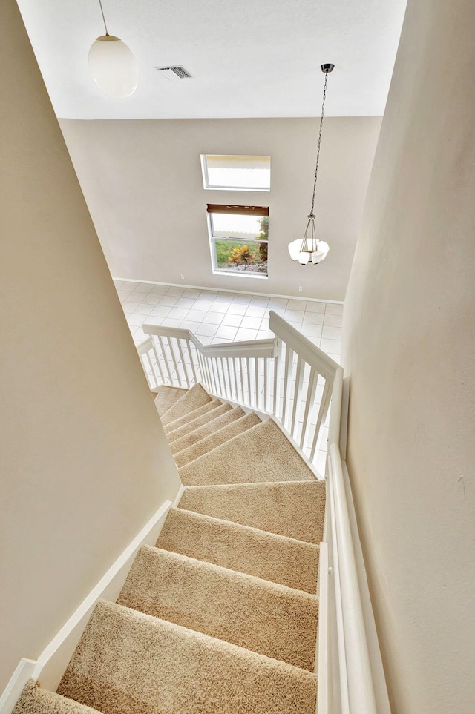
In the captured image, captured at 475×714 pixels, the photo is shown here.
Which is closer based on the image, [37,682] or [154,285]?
[37,682]

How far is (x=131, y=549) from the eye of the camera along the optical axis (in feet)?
4.66

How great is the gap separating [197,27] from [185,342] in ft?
13.7

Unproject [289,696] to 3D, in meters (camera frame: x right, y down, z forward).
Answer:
(0.14, 0.90, 0.95)

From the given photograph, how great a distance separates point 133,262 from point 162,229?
1078 millimetres

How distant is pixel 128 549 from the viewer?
1.41 meters

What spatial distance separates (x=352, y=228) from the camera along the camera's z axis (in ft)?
18.2

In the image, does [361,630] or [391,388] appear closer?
[361,630]

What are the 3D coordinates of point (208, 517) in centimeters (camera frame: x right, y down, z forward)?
(-14, 78, 173)

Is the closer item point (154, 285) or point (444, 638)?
point (444, 638)

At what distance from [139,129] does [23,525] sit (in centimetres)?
616

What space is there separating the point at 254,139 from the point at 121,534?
5.46 m

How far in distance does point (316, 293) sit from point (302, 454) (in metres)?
4.60

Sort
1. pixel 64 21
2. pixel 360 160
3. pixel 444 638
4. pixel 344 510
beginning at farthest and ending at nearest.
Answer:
pixel 360 160
pixel 64 21
pixel 344 510
pixel 444 638

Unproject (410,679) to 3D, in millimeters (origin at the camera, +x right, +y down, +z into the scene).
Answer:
(274, 511, 566)

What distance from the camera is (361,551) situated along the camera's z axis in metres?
1.00

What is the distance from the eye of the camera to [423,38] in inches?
43.1

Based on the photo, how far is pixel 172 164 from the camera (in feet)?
18.9

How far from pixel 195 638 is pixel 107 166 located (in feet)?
22.3

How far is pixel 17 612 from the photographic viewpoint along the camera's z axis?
0.88m

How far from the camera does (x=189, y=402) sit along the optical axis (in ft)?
13.6

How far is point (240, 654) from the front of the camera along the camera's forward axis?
1.04m

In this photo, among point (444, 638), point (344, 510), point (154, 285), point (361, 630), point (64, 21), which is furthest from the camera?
point (154, 285)
